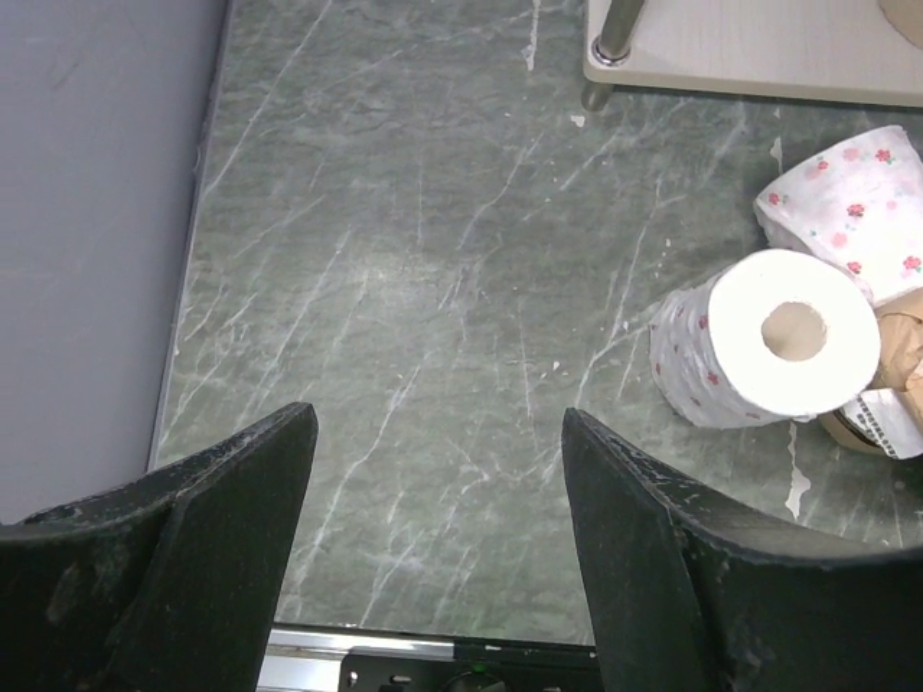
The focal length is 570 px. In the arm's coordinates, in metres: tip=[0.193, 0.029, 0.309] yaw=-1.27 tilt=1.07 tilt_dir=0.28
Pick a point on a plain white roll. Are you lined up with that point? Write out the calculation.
Plain white roll: at (773, 342)
Spot straight below the gripper: (454, 450)
Gap right in the picture ≈ 0.203 m
Gap up in the picture ≈ 0.066 m
Picture right, in the arm's axes = (cos(yaw), sin(yaw)) = (cos(-1.27), sin(-1.27)) = (0.296, -0.955)
Picture up, in the arm's axes = (-sin(yaw), cos(yaw)) = (0.955, 0.296)
Move = gap right * picture right + gap up * picture up = 0.203 * (0.296, -0.955) + 0.066 * (0.955, 0.296) = (0.123, -0.174) m
Goal = tip + move = (0.193, 0.029) + (0.123, -0.174) = (0.316, -0.145) m
Length of the move = sqrt(0.123^2 + (-0.174)^2) = 0.213 m
Lined up (within 0.02 m)? 0.213 >= 0.02, so no
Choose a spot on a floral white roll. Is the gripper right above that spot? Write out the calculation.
Floral white roll: at (847, 208)
Spot straight below the gripper: (454, 450)
Gap right in the picture ≈ 0.268 m
Gap up in the picture ≈ 0.162 m
Picture right, in the arm's axes = (cos(yaw), sin(yaw)) = (cos(-1.27), sin(-1.27)) = (0.296, -0.955)
Picture up, in the arm's axes = (-sin(yaw), cos(yaw)) = (0.955, 0.296)
Move = gap right * picture right + gap up * picture up = 0.268 * (0.296, -0.955) + 0.162 * (0.955, 0.296) = (0.234, -0.208) m
Goal = tip + move = (0.193, 0.029) + (0.234, -0.208) = (0.427, -0.179) m
Length of the move = sqrt(0.234^2 + (-0.208)^2) = 0.313 m
Lined up (within 0.02 m)? 0.313 >= 0.02, so no
